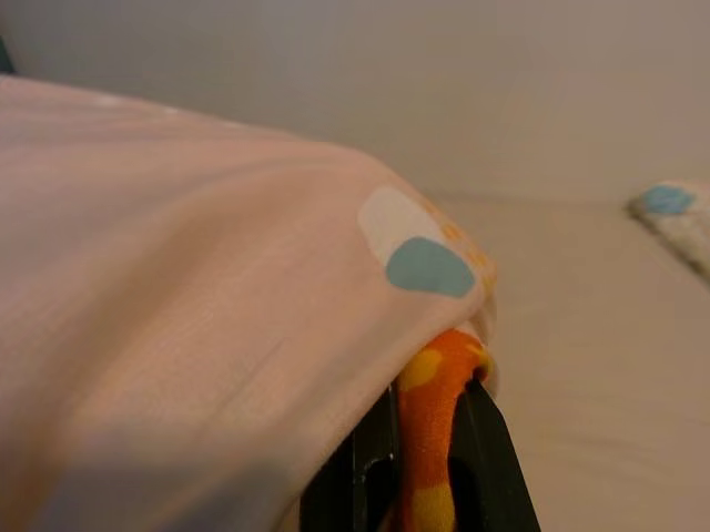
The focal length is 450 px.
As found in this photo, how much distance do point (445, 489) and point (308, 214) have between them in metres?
0.05

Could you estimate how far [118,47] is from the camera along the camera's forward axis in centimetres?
81.0

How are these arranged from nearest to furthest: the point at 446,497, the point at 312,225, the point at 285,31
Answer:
the point at 446,497 < the point at 312,225 < the point at 285,31

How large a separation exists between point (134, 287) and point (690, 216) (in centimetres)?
103.7

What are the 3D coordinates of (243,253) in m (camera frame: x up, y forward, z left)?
(0.002, 0.077, 0.019)

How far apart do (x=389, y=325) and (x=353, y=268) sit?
1.3 centimetres

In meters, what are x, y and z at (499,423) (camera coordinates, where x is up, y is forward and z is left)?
(-0.027, 0.075, -0.025)

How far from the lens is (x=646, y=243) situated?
33.61 inches

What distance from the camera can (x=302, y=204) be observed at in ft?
0.29

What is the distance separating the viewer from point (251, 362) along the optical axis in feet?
0.21

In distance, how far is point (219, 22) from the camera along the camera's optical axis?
782 millimetres

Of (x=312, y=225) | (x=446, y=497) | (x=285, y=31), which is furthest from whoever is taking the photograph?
(x=285, y=31)

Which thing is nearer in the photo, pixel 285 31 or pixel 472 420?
pixel 472 420

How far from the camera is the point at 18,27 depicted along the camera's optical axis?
2.605ft

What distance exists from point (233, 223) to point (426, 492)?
0.05 meters

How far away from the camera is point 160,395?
0.197ft

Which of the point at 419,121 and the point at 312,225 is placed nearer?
the point at 312,225

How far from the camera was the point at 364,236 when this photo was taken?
89mm

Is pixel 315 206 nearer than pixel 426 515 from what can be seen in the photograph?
No

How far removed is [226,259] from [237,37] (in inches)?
33.02

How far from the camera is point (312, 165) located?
102 mm

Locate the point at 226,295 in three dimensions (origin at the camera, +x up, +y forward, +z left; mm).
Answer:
(-5, 71, 20)

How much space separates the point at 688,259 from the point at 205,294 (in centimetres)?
97.8
